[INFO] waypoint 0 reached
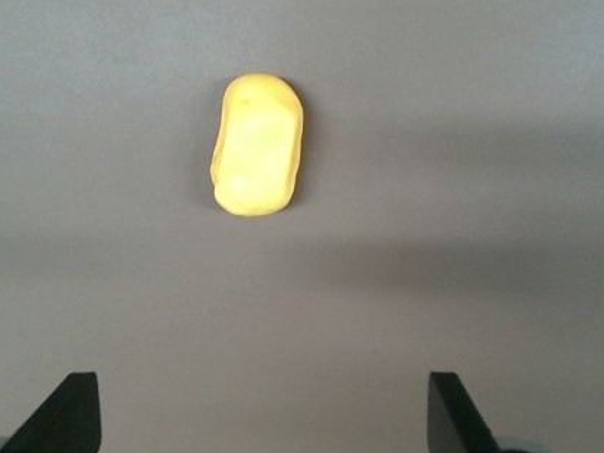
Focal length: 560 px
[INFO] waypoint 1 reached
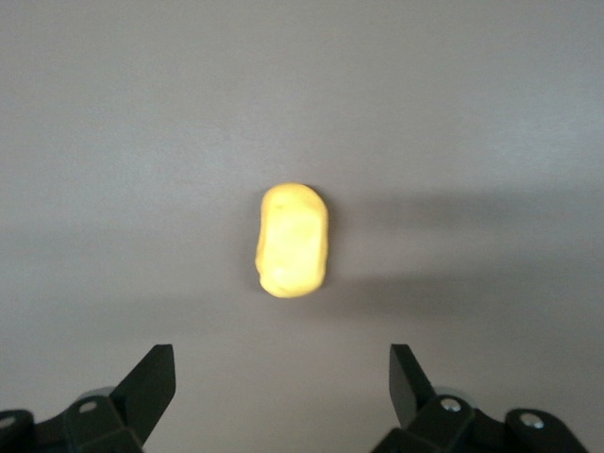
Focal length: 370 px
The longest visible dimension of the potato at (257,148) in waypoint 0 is 9.0 cm.
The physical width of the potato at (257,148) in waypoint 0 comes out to 5.4 cm.
